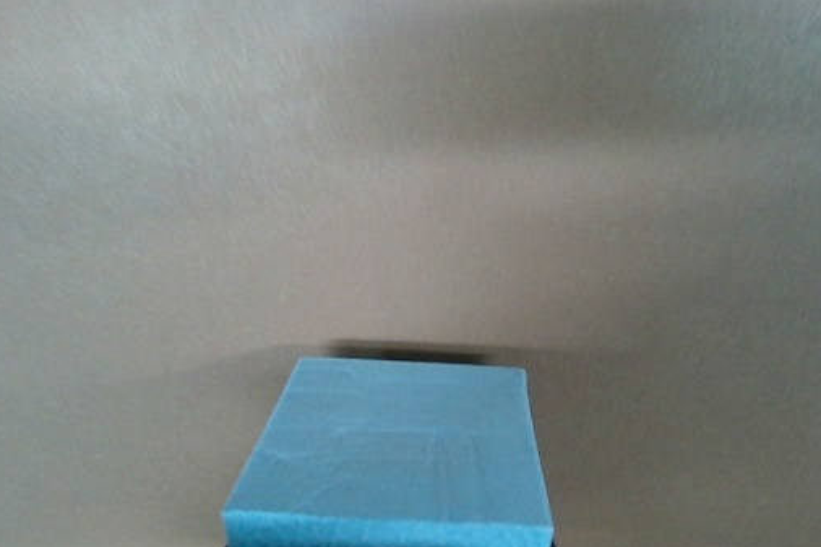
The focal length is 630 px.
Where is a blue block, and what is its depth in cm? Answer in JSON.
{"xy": [388, 520], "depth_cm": 11.0}
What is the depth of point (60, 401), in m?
0.19
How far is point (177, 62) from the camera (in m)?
0.15
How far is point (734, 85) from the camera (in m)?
0.15
